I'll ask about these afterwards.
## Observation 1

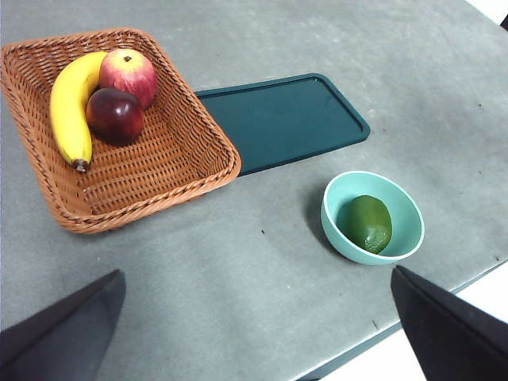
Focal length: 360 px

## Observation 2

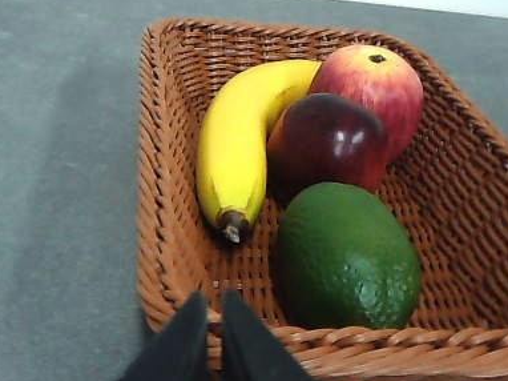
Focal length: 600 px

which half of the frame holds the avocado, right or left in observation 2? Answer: Right
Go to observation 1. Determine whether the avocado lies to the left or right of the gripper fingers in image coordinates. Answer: Right
